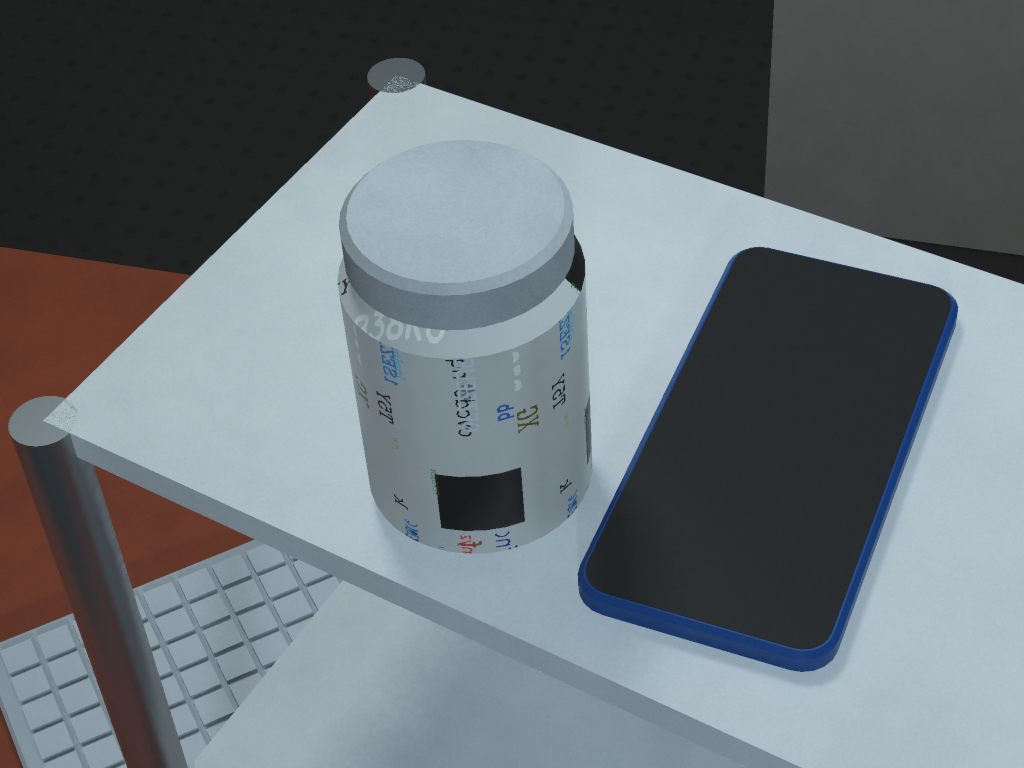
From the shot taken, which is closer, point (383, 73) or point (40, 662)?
point (383, 73)

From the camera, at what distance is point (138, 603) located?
39.29 inches

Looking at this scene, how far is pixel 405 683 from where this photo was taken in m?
0.724

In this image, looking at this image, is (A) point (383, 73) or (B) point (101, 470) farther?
(B) point (101, 470)

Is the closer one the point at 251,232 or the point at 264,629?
the point at 251,232

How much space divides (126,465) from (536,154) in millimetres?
172

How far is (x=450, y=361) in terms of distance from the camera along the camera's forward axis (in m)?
0.455

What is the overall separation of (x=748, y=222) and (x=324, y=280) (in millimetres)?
131

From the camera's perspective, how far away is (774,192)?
238.9 centimetres

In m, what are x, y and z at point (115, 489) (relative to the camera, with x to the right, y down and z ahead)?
(-0.219, 0.058, 1.077)

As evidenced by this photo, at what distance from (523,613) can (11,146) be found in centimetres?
225.7

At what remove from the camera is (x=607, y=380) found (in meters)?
0.555

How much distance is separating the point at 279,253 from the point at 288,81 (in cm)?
213.2

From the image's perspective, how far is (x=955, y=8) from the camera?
7.010 feet

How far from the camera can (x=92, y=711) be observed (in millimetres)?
953

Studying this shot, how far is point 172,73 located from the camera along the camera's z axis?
2.713 m

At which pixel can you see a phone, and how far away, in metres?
[772,459], 0.520 metres

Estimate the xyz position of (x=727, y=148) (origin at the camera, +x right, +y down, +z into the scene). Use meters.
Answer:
(0.281, -0.307, 2.534)
